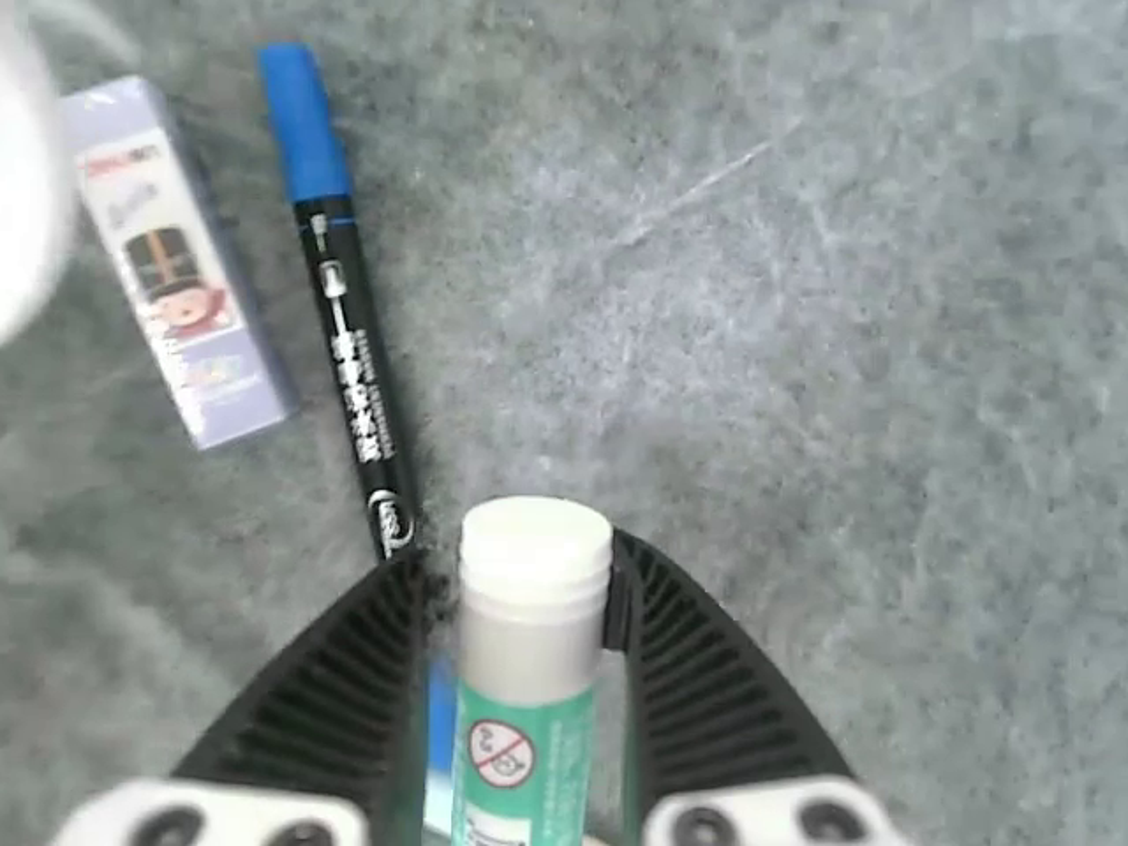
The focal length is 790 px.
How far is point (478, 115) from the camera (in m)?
0.153
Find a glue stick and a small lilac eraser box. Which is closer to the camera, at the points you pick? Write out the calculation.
Glue stick: at (524, 704), depth ≈ 11.4 cm
Small lilac eraser box: at (178, 267), depth ≈ 14.0 cm
Depths: 11.4 < 14.0
Closer: glue stick
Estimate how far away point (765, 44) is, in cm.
15.5
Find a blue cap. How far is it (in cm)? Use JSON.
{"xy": [309, 133], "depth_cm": 14.6}
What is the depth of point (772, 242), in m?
0.161
